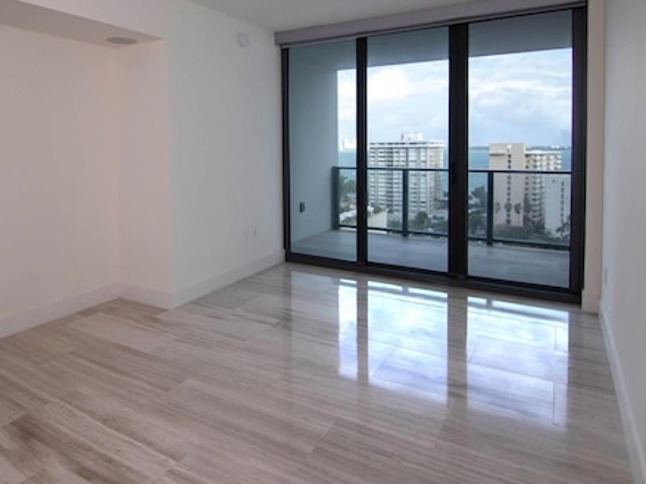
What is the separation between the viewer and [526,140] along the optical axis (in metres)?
4.56

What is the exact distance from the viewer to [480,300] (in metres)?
4.28

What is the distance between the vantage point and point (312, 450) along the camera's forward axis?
220 cm

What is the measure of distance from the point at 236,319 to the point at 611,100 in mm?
2875

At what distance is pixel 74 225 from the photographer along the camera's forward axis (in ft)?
12.4

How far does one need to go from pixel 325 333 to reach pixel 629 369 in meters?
1.75

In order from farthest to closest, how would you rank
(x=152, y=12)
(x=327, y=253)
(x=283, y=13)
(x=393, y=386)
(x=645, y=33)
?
(x=327, y=253), (x=283, y=13), (x=152, y=12), (x=393, y=386), (x=645, y=33)

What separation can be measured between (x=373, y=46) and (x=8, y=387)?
13.6 feet

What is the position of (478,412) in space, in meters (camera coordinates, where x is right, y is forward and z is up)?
(0.75, 2.55, -0.82)

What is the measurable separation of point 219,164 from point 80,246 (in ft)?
4.53

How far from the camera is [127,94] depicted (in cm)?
390

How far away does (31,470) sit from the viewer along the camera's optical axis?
1985mm

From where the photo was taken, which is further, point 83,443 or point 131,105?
point 131,105

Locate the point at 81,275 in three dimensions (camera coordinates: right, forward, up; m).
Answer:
(-1.96, 3.89, -0.28)

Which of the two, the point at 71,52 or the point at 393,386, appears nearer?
the point at 393,386

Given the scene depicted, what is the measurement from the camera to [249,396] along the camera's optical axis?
8.66ft

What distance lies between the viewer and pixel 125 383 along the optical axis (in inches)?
108

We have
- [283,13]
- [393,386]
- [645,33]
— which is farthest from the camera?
[283,13]

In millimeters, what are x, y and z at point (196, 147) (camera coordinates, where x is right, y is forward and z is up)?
(-1070, 4088, 793)

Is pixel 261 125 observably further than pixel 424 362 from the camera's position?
Yes

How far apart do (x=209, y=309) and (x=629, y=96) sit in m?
3.04

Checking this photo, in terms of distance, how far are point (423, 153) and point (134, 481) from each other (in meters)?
4.32

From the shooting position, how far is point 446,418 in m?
2.49
